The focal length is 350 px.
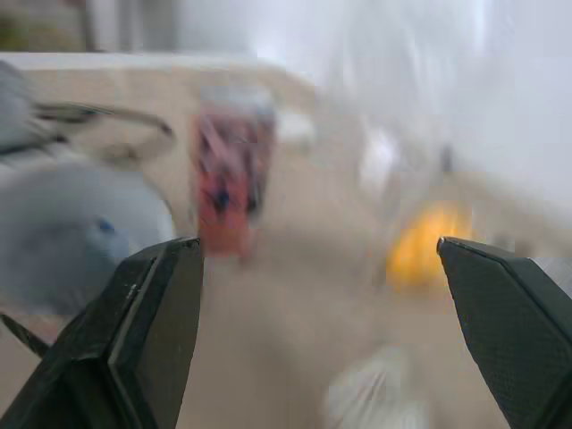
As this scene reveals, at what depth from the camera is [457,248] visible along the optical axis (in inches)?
3.73

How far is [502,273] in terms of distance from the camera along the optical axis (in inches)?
2.89

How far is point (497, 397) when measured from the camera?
0.244 ft

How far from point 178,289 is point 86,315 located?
1.8 centimetres

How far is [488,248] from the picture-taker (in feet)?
0.282

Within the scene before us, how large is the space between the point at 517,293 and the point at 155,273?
0.072 metres

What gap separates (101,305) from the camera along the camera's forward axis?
6.1cm

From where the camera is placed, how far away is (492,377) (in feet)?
0.250

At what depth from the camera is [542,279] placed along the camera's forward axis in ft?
0.230

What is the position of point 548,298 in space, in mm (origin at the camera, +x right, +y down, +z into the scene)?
(49, 16, 65)

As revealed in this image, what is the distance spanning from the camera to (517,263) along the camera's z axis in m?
0.075

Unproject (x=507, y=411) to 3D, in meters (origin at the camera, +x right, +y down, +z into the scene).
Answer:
(0.045, 0.041, 0.071)

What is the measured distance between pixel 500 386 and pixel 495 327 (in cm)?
1.2

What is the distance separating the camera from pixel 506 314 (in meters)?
0.072

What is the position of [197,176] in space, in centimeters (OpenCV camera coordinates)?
(-7.2, -3.0, 28.0)

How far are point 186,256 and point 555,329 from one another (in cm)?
7.4

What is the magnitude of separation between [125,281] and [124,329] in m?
0.012
